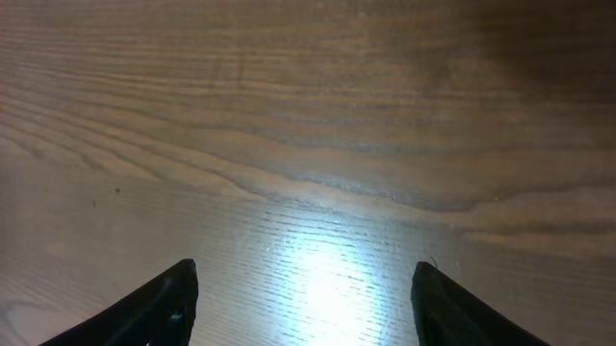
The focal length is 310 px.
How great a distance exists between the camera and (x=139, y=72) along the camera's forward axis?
0.271 metres

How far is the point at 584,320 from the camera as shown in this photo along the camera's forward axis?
7.03 inches

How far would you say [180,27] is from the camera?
0.820 ft

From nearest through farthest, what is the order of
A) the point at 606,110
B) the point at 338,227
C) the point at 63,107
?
the point at 606,110 < the point at 338,227 < the point at 63,107

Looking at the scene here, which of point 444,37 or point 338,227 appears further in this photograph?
point 338,227

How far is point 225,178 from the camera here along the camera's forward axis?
9.99 inches

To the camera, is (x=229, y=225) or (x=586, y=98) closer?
(x=586, y=98)

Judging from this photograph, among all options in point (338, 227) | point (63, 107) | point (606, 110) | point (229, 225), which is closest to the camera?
point (606, 110)

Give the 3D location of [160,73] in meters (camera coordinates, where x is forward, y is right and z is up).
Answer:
(0.263, -0.123, 0.083)

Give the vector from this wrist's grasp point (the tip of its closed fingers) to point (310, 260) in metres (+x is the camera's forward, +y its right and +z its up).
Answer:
(0.141, 0.004, -0.033)

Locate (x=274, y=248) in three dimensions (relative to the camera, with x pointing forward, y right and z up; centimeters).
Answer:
(24.6, -2.4, -6.1)

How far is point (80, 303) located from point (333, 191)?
0.327 meters

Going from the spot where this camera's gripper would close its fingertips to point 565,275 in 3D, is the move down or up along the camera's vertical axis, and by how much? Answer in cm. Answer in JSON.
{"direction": "down", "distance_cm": 2.5}

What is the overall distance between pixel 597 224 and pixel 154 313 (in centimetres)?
21.9

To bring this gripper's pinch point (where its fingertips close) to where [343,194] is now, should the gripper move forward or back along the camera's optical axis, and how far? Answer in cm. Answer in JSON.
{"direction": "forward", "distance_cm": 12.5}

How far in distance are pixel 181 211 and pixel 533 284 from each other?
0.866 ft

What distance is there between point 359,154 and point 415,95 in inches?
2.01

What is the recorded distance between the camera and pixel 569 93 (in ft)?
0.548

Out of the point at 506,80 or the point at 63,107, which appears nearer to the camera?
the point at 506,80

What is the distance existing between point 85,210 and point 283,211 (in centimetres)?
22.8

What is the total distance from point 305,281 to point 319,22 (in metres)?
0.188

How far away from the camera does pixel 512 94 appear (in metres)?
0.176

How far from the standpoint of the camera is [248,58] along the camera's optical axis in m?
0.232

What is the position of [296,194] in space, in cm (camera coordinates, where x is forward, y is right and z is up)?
(23.3, -0.6, -1.7)

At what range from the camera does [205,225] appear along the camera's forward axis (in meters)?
0.268

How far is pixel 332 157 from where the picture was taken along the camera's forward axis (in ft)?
0.719

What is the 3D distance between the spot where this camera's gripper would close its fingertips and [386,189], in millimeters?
128
